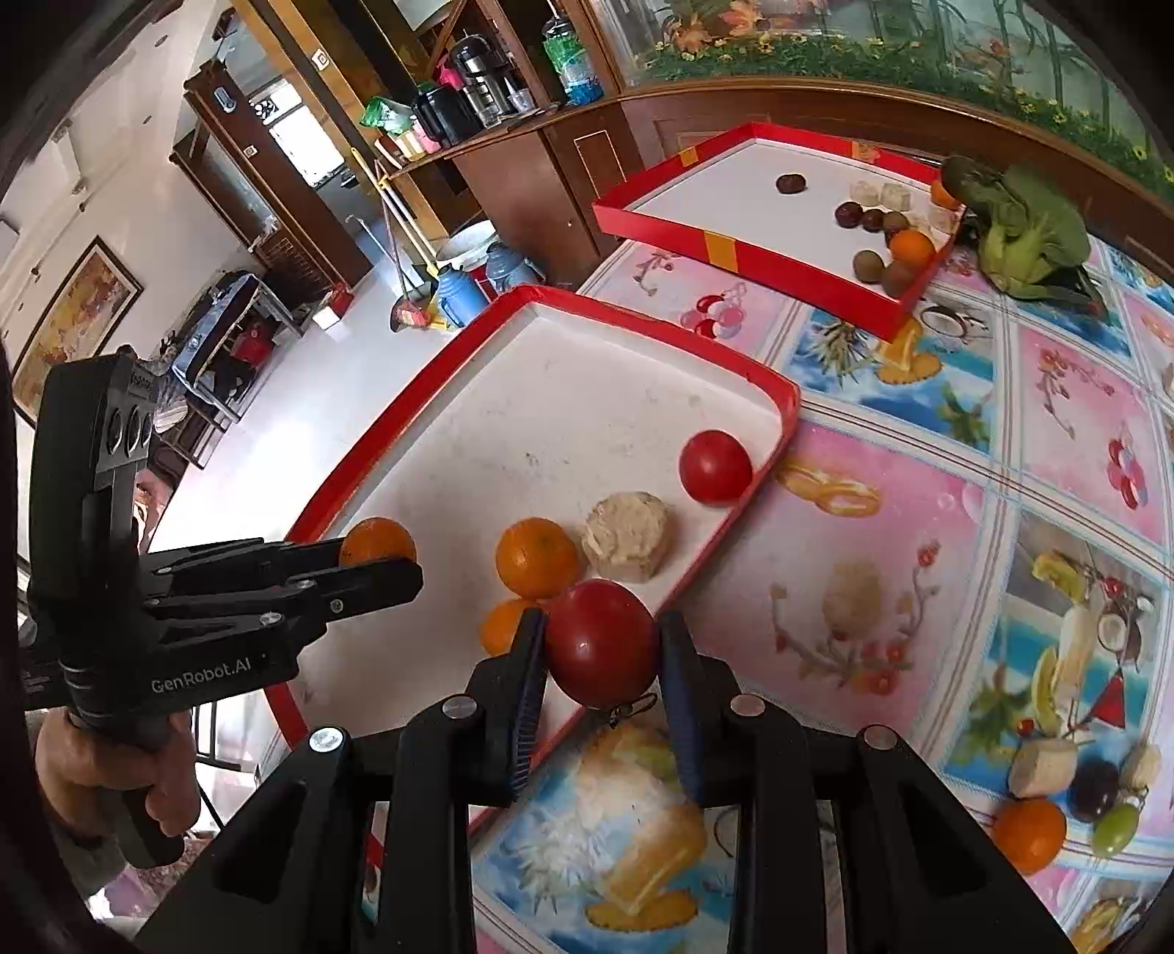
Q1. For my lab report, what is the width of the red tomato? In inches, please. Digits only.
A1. 1.1

